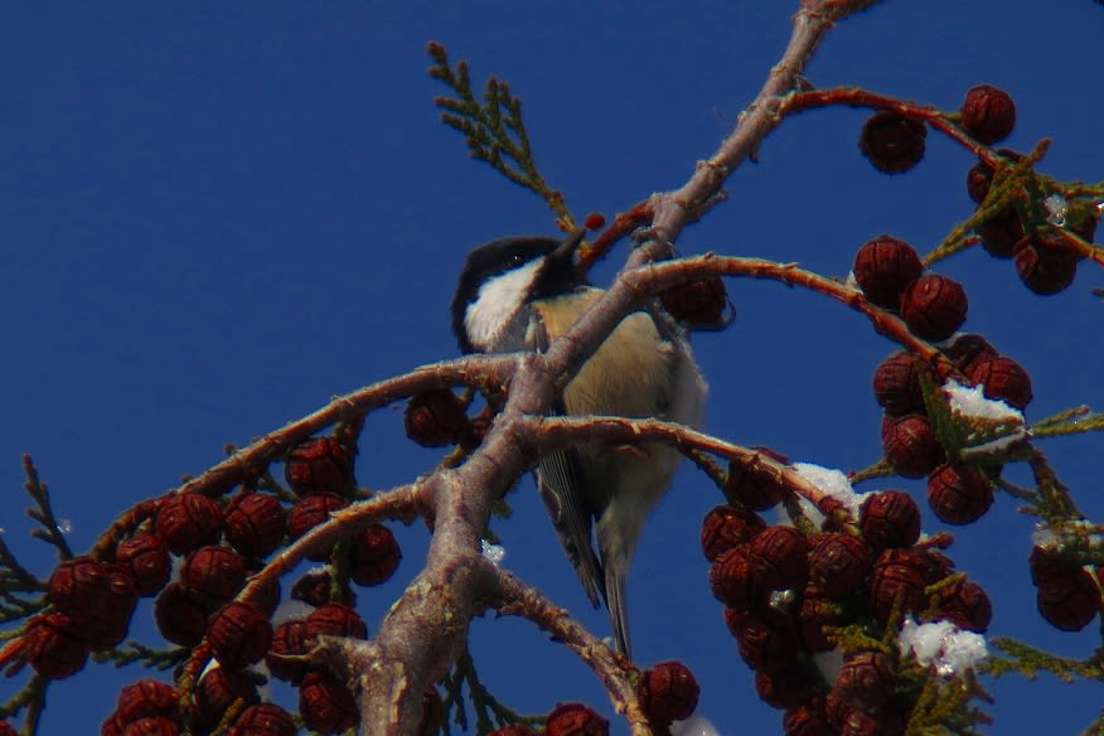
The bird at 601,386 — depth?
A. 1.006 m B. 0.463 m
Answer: B.
